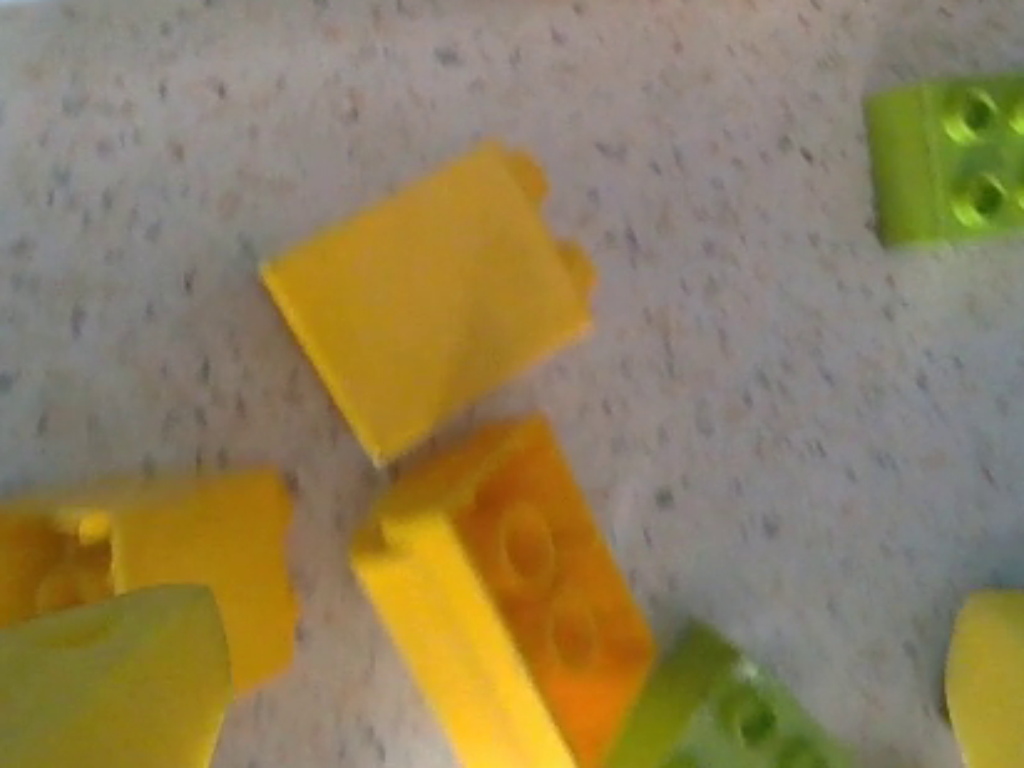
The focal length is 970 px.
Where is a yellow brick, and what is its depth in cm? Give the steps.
Location: (441, 292)
Edge pixels: (316, 368), (549, 235)
Span in the image = sqrt((549 - 316)**2 + (368 - 235)**2) = 268 px
True span ~ 3.8 cm
Distance from the camera = focal length * true span / span in the image = 970 * 3.8 / 268 = 13.8 cm
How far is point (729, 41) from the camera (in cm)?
18.9
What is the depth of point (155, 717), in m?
0.08
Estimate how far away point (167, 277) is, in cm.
15.5
